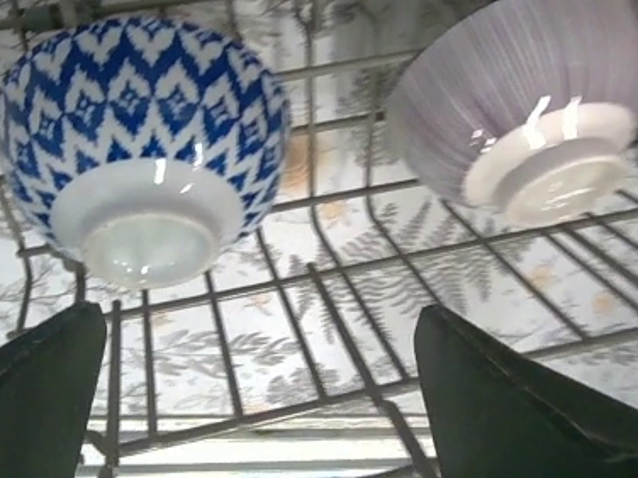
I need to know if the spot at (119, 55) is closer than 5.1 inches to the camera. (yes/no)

No

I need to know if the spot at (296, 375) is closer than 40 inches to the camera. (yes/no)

Yes

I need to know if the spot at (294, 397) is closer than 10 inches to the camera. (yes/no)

No

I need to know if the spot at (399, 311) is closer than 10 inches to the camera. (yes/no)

No

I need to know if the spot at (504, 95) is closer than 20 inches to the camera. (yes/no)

Yes

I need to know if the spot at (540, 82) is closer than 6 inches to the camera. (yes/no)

No

